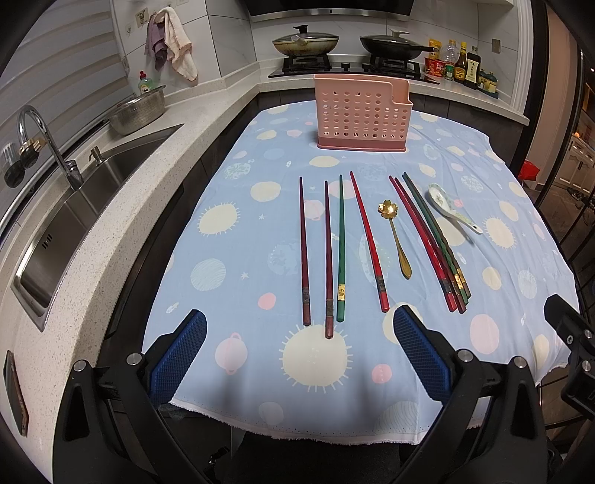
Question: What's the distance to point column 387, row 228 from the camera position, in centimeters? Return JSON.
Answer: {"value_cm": 28.4}

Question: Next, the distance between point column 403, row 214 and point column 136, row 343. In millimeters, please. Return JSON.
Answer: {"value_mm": 417}

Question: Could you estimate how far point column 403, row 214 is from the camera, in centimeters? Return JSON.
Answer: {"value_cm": 29.7}

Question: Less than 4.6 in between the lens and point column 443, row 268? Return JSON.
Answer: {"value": false}

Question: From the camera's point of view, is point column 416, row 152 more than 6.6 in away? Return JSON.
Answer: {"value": true}

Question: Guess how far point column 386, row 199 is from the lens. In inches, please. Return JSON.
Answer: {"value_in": 12.5}

